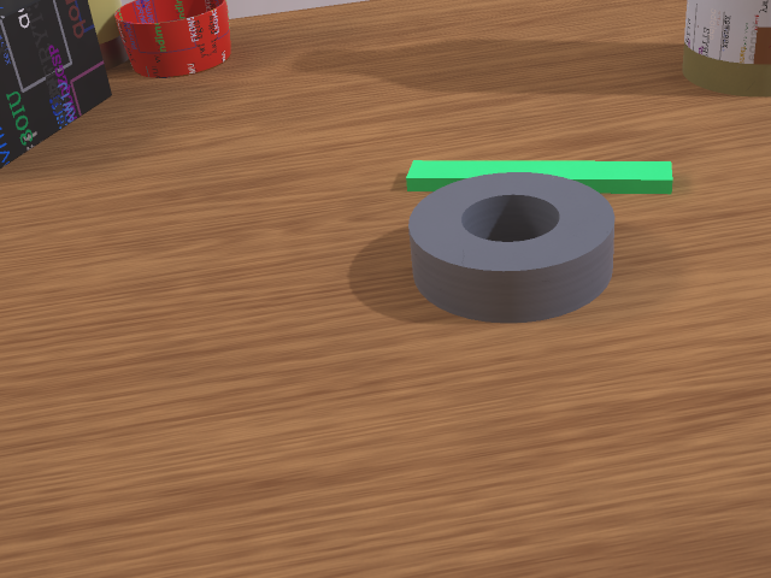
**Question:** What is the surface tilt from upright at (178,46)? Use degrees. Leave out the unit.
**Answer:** 6

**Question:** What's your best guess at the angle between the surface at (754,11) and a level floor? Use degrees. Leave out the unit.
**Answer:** 90

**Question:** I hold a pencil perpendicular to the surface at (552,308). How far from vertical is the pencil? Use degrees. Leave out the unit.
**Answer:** 90

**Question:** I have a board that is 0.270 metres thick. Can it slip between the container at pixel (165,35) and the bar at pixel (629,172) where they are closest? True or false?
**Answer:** False

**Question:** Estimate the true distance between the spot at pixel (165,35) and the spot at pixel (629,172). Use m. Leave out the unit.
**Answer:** 0.265

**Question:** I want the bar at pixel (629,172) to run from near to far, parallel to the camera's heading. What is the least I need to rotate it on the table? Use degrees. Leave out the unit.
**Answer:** 75

